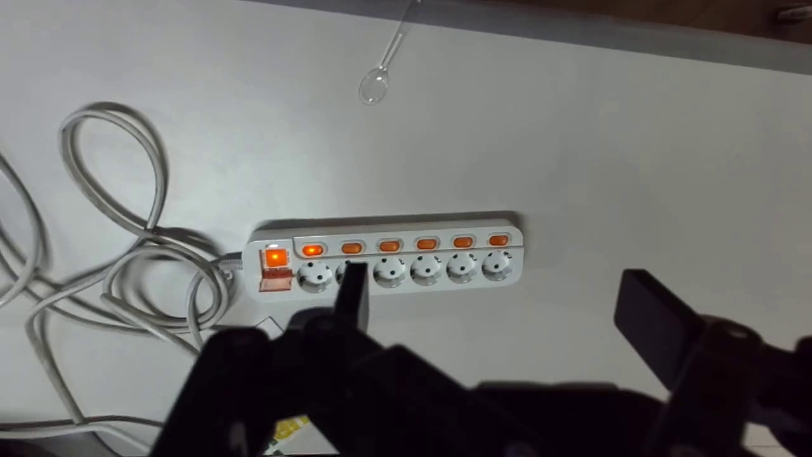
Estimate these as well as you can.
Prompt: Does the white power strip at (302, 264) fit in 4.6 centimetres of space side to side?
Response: no

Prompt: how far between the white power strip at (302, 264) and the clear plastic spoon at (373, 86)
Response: 20.6 centimetres

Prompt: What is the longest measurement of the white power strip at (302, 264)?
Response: 31.3 centimetres

